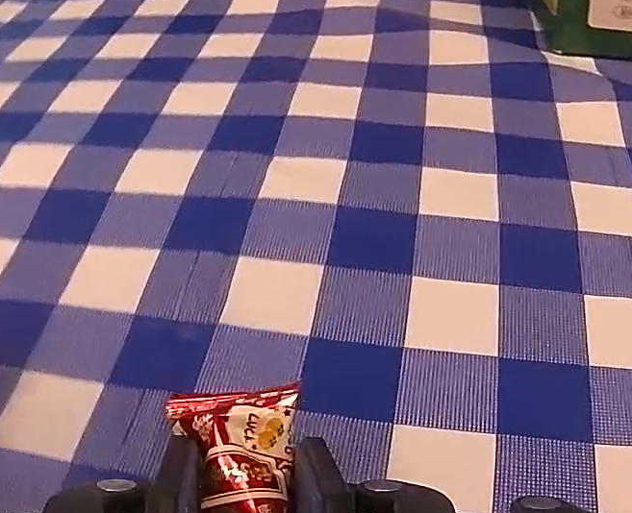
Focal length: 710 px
the camera and the point at 2,474 more than 40 cm apart? Answer yes or no.
=> No.
Quick one: the point at 462,453 nearer the lens than the point at 5,190? Answer yes or no.
=> Yes.
Tell me how far into the scene the point at 472,189 sits, measured from the camera. In cm, please.
=> Around 25.3 cm.
Depth reading at the point at 328,296? In cm, please.
=> Maybe 22.0 cm.
